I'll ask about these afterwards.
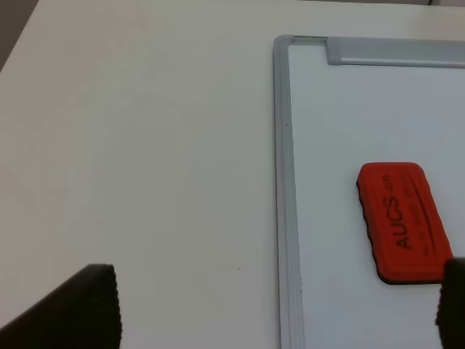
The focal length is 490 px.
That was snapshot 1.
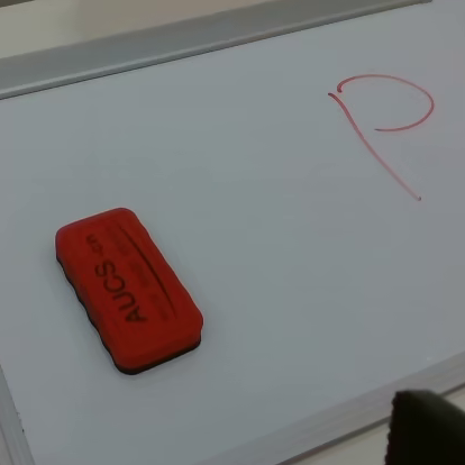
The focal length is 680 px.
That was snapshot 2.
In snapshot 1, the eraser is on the right.
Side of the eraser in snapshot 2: left.
